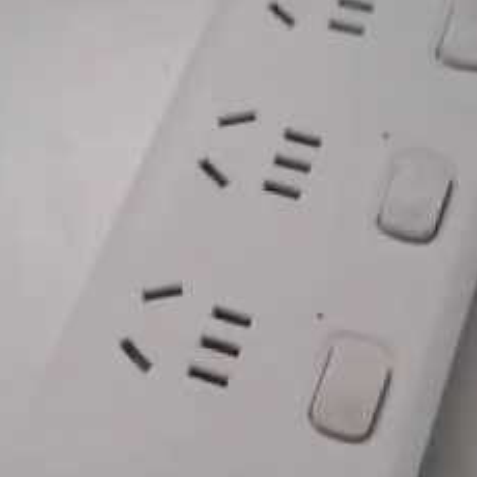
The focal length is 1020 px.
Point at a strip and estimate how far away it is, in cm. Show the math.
Pixel: (318, 256)
Edge pixels: (71, 316), (432, 426)
Apparent span = sqrt((432 - 71)^2 + (426 - 316)^2) = 377 px
True span: about 7.0 cm
Distance from the camera = focal length * true span / apparent span = 1020 * 7.0 / 377 = 18.9 cm
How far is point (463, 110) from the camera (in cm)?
20.5
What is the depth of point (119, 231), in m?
0.20
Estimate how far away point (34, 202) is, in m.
0.24
